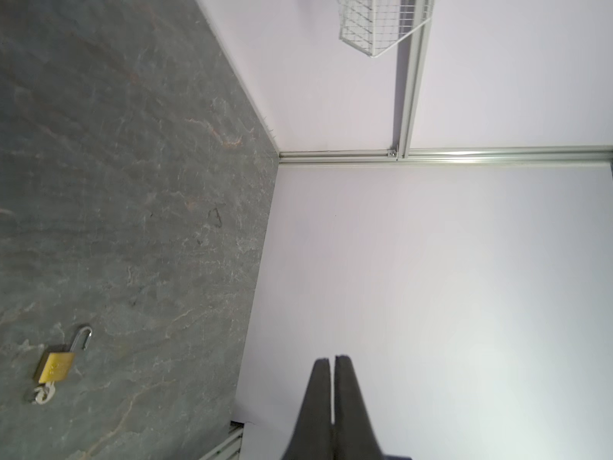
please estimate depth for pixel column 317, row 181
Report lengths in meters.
Its depth is about 0.836 meters.
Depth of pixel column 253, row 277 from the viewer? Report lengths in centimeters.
About 69.3 centimeters from the camera.
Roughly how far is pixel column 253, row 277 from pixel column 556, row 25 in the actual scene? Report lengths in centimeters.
Roughly 78.2 centimeters.
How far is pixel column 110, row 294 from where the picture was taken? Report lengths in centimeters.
It's roughly 33.7 centimeters from the lens.
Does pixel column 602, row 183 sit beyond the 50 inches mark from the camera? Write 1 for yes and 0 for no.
0
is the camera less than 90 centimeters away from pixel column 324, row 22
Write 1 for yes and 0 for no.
1
